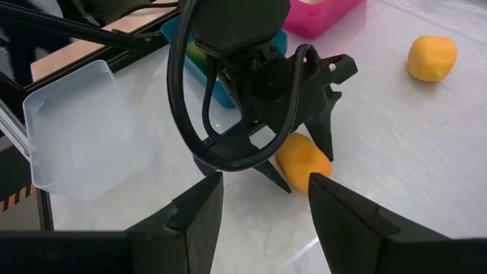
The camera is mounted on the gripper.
Q: Which way, right or left, is the wrong direction to pan the camera to centre the teal basket seen at (168, 29)?
Options: right | left
A: right
Q: Would the part of the teal basket seen at (168, 29) survive a crop that discards the right half of the image?
Options: yes | no
A: yes
